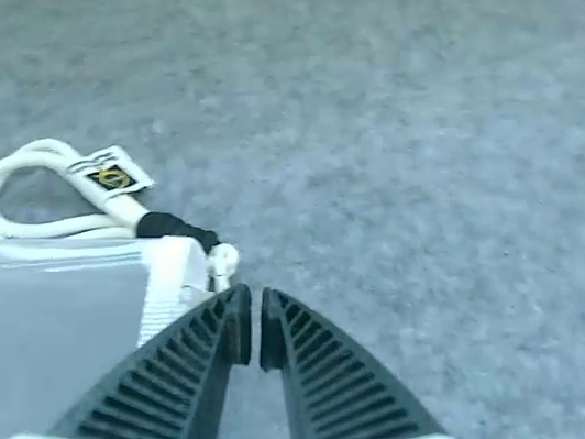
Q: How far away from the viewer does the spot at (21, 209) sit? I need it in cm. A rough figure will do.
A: Roughly 21 centimetres.
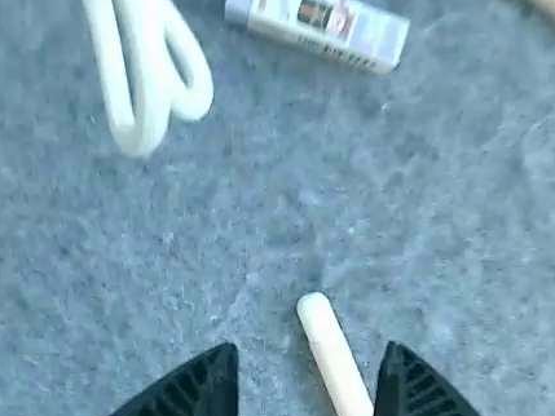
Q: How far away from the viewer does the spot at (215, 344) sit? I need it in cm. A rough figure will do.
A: Roughly 20 centimetres.
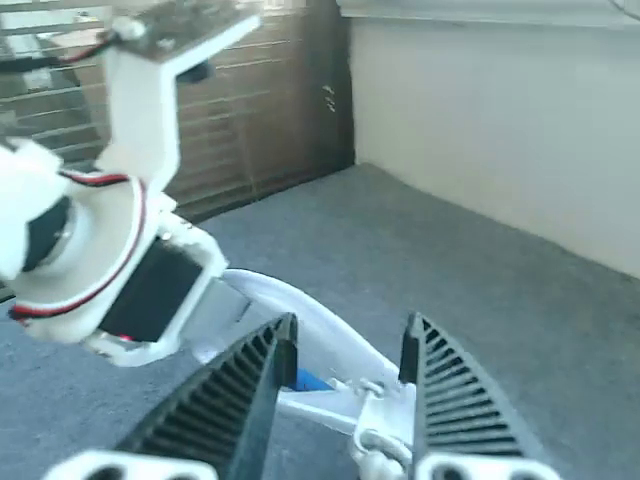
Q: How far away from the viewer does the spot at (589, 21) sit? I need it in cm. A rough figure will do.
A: Roughly 38 centimetres.
